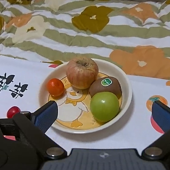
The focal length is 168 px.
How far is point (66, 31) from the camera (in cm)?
93.7
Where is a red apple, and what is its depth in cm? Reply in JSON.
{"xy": [81, 72], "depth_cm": 33.3}
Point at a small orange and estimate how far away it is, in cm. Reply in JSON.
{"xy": [56, 87], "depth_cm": 34.4}
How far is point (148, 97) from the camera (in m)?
0.355
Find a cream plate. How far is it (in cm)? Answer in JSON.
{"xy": [127, 91], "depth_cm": 33.4}
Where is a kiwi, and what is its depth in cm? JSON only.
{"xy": [105, 86], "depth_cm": 32.8}
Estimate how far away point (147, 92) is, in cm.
36.7
